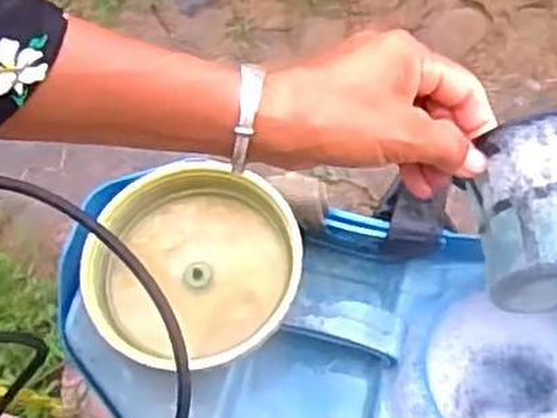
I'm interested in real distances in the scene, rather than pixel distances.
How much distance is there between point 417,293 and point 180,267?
16.0 centimetres

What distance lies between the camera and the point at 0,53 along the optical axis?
0.354m

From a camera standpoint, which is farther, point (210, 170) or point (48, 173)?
point (48, 173)

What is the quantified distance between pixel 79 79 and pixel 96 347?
9.04 inches

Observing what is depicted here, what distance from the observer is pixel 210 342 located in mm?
511

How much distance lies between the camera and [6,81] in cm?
36.0

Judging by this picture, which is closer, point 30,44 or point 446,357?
point 30,44

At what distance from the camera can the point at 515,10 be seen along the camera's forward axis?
6.270ft

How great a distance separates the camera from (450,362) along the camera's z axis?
0.543 m

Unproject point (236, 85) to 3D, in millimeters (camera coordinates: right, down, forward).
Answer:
(-20, -59, 391)

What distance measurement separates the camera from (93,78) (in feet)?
1.241

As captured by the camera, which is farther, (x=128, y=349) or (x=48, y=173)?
(x=48, y=173)

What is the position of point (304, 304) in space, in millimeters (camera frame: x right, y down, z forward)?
(16, 59, 509)

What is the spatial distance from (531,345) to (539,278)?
0.153 metres

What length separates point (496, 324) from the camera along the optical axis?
0.553 m

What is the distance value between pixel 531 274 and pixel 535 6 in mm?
1656

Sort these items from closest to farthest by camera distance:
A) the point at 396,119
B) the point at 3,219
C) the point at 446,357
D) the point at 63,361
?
the point at 396,119
the point at 446,357
the point at 63,361
the point at 3,219

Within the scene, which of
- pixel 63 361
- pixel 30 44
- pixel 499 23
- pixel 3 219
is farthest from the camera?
pixel 499 23

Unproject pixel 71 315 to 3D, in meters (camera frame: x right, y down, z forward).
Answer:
(-0.139, 0.072, 0.549)

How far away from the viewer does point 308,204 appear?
1.842 feet

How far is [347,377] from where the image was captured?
549 mm

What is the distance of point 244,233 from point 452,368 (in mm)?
164

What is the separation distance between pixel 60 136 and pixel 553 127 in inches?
9.64
